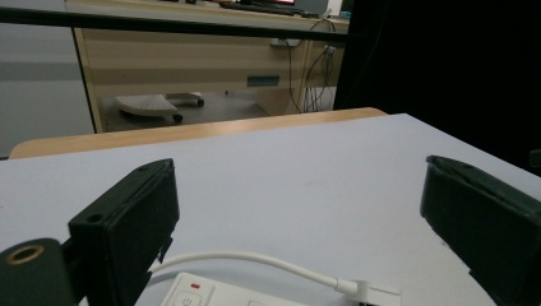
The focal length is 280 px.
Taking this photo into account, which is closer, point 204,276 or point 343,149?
point 204,276

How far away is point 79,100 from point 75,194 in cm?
113.0

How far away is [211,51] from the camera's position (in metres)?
1.41

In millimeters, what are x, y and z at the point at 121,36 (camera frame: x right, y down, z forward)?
(-647, -509, 1195)

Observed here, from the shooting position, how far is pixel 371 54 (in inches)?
55.93

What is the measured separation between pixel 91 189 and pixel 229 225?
0.575 ft

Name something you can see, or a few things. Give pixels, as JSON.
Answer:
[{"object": "cord", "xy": [257, 258]}]

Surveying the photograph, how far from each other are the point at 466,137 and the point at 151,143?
1.11m

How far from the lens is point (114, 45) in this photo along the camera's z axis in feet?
3.94

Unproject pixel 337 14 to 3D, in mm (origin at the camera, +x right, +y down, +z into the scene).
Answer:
(499, -1037, 2060)

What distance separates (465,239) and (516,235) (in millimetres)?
15

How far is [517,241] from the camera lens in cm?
6.3

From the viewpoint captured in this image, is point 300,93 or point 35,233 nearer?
point 35,233

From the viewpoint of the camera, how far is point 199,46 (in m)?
1.37

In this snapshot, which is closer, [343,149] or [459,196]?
[459,196]

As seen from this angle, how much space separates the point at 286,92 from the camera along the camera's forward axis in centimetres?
185.7

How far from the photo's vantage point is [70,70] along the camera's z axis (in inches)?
45.61

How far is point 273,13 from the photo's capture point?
1.56 meters
